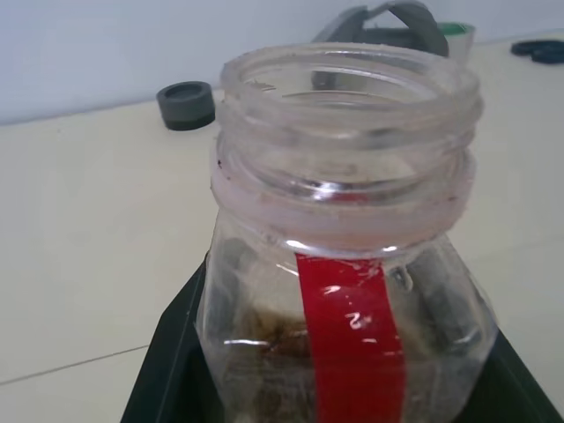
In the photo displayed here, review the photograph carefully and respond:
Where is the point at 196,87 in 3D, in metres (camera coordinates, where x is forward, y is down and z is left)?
(0.410, -0.152, 0.102)

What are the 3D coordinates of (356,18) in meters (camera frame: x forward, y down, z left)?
(0.342, -0.196, -0.074)

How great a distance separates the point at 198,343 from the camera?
6.3 centimetres

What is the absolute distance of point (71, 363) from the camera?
0.189m

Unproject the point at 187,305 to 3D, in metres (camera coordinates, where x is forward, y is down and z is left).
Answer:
(0.072, 0.019, 0.020)

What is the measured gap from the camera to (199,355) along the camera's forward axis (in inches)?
2.46

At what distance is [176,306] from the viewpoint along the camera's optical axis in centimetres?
7.3

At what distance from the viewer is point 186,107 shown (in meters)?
0.384

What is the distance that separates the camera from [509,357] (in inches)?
2.59

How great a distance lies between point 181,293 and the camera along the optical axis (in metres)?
0.076

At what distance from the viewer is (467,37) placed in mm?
462

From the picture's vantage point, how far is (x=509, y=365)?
0.210 feet
